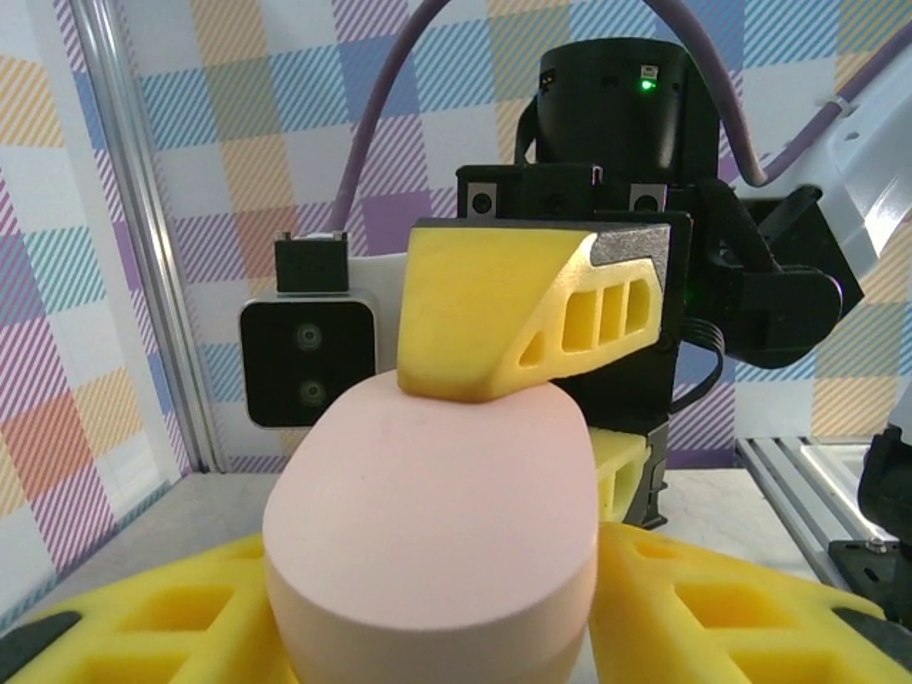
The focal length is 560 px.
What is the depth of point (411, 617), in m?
0.050
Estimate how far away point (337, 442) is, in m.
0.073
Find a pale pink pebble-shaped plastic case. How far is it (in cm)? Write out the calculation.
Location: (432, 526)
Endpoints: (264, 527), (596, 527)
Apparent span = 596 - 264 = 332 px
Physical span: about 3.6 cm
Distance from the camera = focal length * physical span / apparent span = 560 * 3.6 / 332 = 6.1 cm
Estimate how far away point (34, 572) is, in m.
0.566
